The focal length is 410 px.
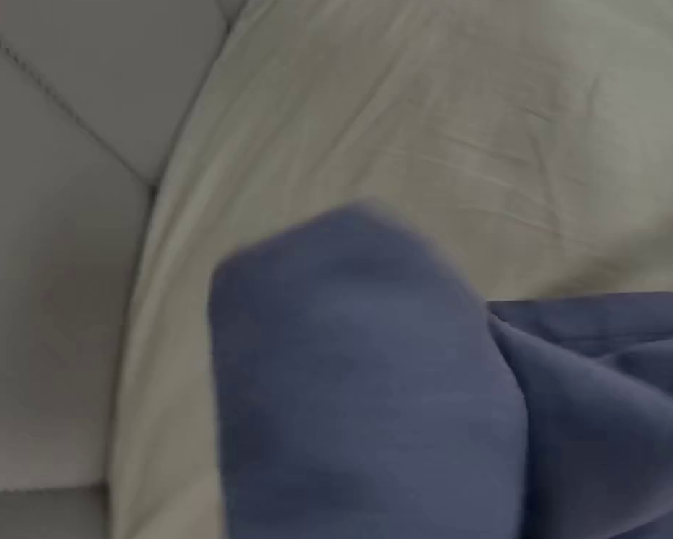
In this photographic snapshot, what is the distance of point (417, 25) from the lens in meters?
0.232

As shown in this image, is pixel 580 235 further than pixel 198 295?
No

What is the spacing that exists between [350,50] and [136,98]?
0.409 ft

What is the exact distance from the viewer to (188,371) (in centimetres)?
17.6

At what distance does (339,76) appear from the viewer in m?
0.228

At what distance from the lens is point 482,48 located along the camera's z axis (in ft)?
0.681

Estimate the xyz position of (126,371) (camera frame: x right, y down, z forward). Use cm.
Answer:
(-10.3, 4.3, 18.0)

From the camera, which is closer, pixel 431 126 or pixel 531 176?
pixel 531 176

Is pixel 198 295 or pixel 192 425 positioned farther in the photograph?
pixel 198 295

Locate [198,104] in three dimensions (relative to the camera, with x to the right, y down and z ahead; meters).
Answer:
(-0.088, -0.107, 0.246)

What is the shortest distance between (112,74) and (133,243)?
0.286 ft

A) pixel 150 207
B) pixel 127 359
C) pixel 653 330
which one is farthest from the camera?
pixel 150 207

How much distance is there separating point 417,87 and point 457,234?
0.308 ft

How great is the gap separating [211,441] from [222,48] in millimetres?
256

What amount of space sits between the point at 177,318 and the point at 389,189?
11.4cm

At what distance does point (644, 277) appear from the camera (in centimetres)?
13.0

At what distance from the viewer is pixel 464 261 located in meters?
0.156

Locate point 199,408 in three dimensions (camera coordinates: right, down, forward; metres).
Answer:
(-0.061, 0.057, 0.166)

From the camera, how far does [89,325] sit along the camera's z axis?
0.537ft

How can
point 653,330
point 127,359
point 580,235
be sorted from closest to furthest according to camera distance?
1. point 653,330
2. point 580,235
3. point 127,359

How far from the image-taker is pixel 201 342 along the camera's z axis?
0.588ft

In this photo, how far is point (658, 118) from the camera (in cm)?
15.8

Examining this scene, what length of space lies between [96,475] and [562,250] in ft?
0.721
